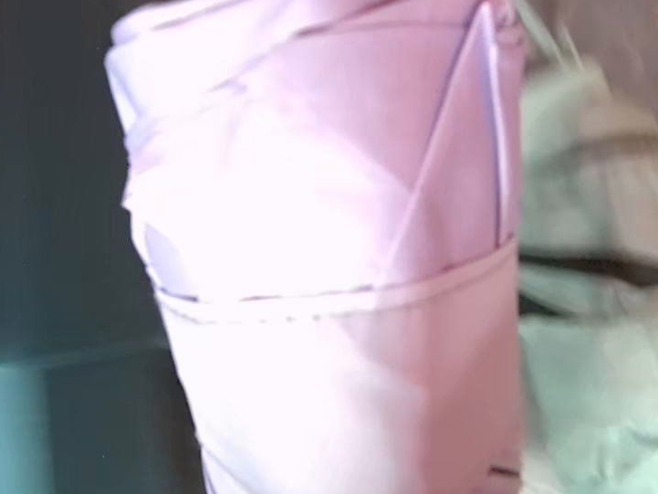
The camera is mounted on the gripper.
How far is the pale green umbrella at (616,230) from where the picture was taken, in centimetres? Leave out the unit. 19.7
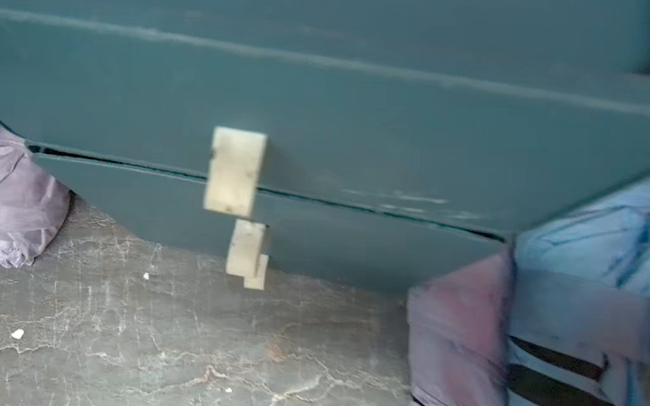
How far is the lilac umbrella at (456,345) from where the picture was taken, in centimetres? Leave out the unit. 26.1
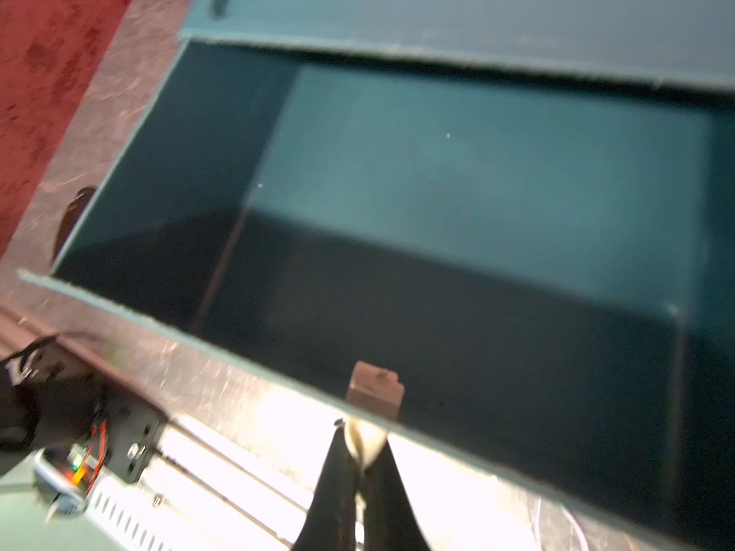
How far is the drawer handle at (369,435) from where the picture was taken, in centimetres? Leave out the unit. 7.4
